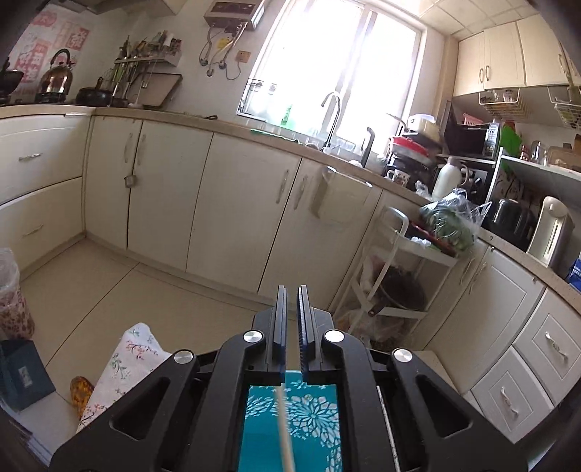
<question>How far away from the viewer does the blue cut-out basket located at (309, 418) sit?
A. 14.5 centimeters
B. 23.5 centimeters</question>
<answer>A</answer>
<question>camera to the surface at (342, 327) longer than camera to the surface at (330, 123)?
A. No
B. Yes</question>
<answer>A</answer>
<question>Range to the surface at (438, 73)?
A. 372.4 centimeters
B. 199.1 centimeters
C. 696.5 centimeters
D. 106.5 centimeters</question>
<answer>D</answer>
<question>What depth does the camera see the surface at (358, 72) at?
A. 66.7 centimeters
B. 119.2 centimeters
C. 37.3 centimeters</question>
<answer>B</answer>
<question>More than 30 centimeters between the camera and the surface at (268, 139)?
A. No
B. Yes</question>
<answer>B</answer>
